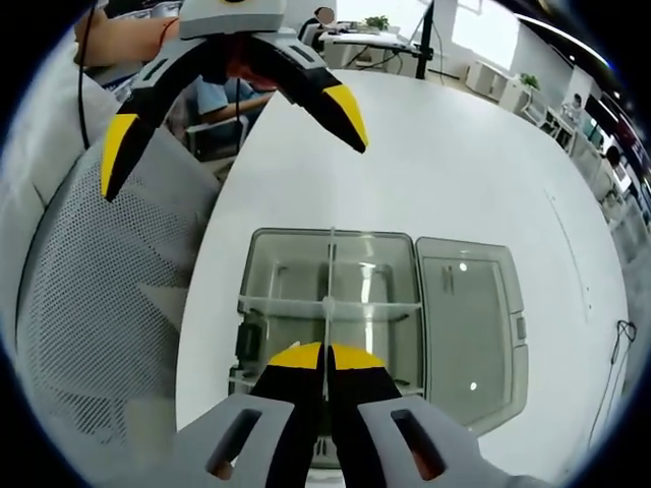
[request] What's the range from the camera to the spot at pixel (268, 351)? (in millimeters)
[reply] 150 millimeters
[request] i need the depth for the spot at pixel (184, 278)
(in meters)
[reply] 0.204 meters
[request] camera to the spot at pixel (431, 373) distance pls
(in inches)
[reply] 4.6 inches
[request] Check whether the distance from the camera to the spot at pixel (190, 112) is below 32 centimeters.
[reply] No
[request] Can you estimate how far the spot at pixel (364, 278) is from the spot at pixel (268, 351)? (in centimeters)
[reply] 9.9 centimeters
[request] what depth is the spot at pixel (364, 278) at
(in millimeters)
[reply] 178 millimeters
